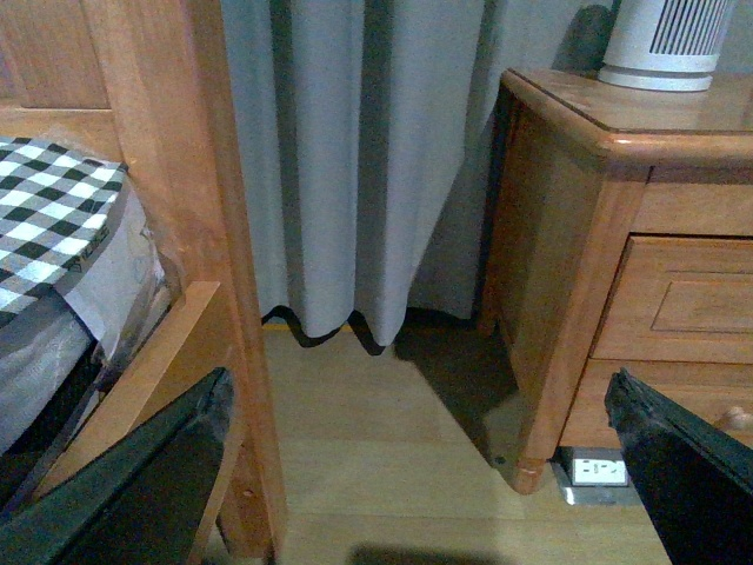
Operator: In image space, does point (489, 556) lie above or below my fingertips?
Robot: Below.
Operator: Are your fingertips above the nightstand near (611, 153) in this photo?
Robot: Nope.
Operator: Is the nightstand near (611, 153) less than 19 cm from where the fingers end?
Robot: Nope.
